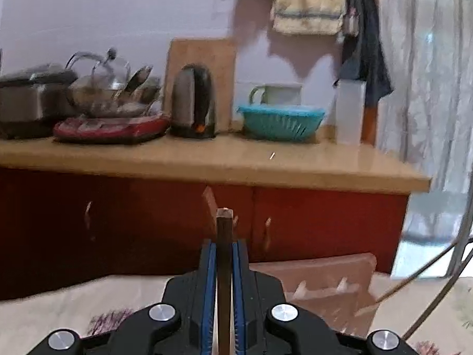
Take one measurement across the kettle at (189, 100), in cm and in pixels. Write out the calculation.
Actual size ≈ 13.1 cm
Endpoints: (172, 100), (215, 102)
Apparent size = √((215 - 172)² + (102 - 100)²) = 43 px
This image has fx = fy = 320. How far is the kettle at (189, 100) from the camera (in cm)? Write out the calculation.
Distance = focal length × actual size / apparent size = 320 × 13.1 / 43 = 97.5 cm
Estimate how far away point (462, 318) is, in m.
0.406
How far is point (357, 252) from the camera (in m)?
0.699
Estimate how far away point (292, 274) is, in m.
0.363
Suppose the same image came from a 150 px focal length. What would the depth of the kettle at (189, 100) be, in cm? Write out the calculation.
Distance = focal length × actual size / apparent size = 150 × 13.1 / 43 = 45.7 cm
